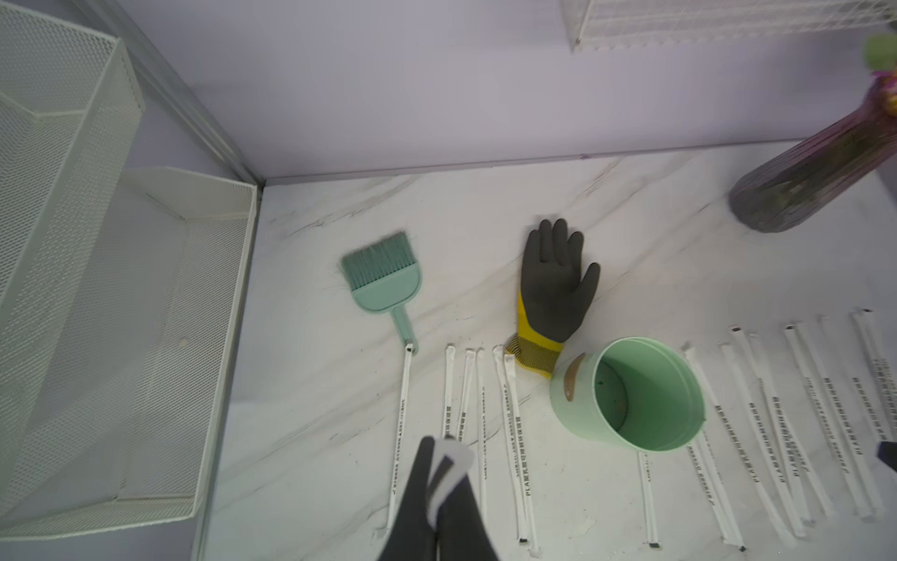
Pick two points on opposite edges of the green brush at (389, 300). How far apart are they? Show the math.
Real size ≈ 9.4 cm
Edge pixels: (365, 310), (419, 288)
Size in the image = √((419 − 365)² + (310 − 288)²) = 58 px
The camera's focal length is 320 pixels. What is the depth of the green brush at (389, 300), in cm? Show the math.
Distance = focal length × real size / size in the image = 320 × 9.4 / 58 = 51.9 cm
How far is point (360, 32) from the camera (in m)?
0.403
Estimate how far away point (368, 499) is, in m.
0.425
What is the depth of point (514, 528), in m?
0.404
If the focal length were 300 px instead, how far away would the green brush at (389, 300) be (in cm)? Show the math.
Distance = focal length × real size / size in the image = 300 × 9.4 / 58 = 48.6 cm
